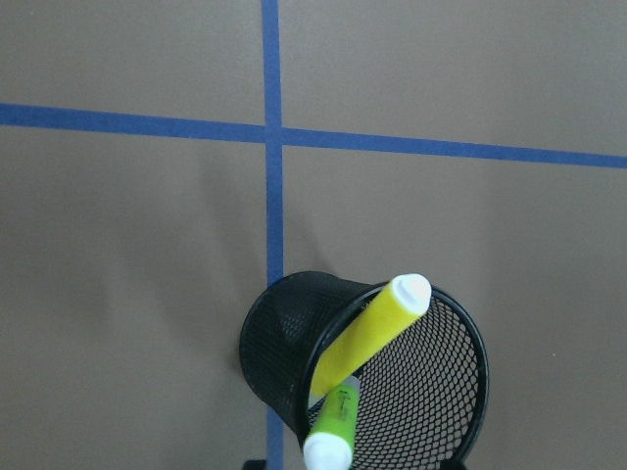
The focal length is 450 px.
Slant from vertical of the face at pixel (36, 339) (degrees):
90
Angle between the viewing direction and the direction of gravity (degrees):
24
